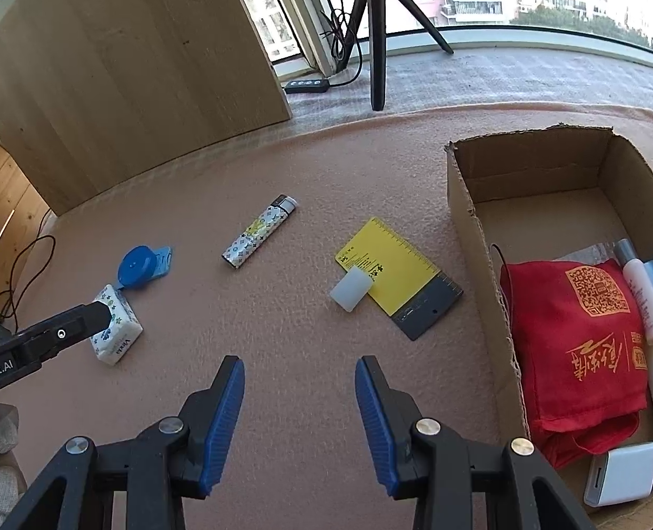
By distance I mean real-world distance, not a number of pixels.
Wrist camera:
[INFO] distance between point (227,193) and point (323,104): 17cm.
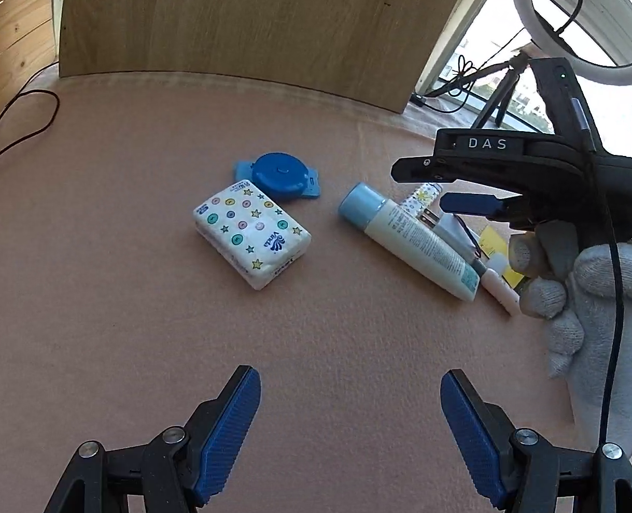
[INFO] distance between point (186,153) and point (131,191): 7cm.
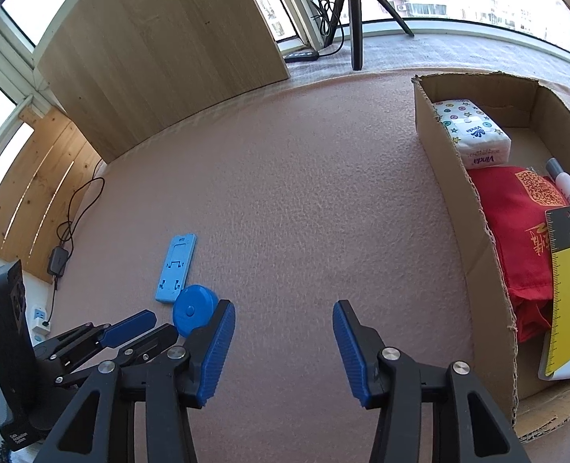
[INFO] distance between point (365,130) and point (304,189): 9cm.
